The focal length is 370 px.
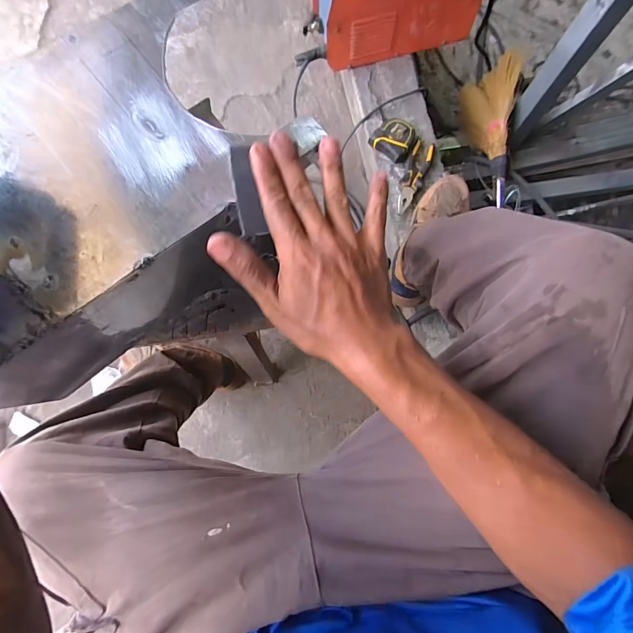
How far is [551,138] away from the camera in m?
1.005

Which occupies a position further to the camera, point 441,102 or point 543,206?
point 441,102

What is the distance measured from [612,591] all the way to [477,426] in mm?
107

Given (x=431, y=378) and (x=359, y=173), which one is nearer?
(x=431, y=378)

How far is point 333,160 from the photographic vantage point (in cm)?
29.1

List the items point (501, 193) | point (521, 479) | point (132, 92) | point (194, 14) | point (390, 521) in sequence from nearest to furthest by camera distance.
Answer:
1. point (521, 479)
2. point (132, 92)
3. point (390, 521)
4. point (501, 193)
5. point (194, 14)

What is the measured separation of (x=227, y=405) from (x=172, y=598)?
49.9 cm

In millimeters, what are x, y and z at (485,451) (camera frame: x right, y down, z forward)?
(111, 89, 244)

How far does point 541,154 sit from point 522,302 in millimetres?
910

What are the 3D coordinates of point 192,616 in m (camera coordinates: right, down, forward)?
(-0.118, 0.286, 0.353)

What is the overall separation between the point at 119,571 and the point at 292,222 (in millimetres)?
369

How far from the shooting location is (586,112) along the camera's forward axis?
46.27 inches

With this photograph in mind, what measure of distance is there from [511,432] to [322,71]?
1.028 meters

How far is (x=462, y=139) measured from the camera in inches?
47.19

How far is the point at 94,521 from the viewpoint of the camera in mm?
362

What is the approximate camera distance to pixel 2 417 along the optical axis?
87.4 cm

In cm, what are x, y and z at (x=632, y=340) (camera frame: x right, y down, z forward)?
(24.0, 1.9, 28.2)

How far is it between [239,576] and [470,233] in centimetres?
47.0

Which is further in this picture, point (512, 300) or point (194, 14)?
point (194, 14)

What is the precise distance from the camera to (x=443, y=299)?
1.590 feet

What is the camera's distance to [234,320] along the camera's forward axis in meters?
0.464

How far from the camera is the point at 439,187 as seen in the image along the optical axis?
0.744m

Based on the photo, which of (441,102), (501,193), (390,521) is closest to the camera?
(390,521)
